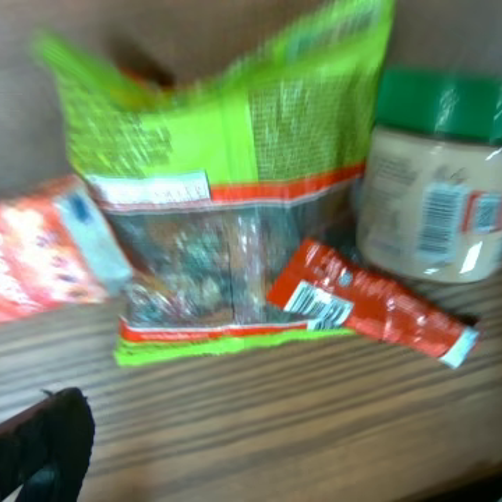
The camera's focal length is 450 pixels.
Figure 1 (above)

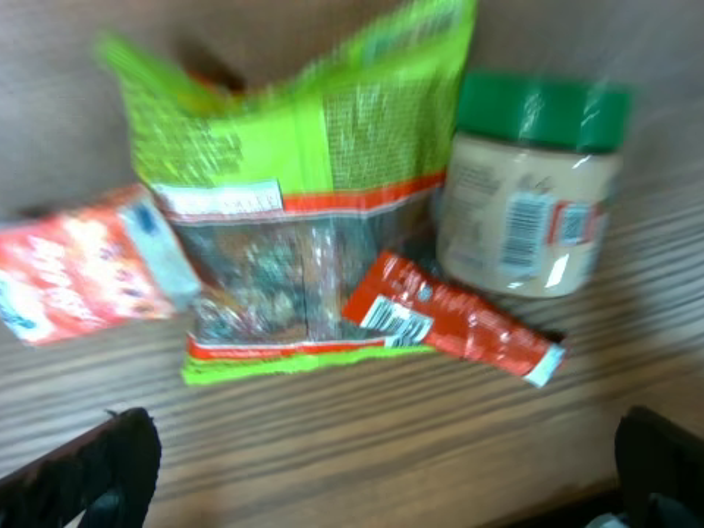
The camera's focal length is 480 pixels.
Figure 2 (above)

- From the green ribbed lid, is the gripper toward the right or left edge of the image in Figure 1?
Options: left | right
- left
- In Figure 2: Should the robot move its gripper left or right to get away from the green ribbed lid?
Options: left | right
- left
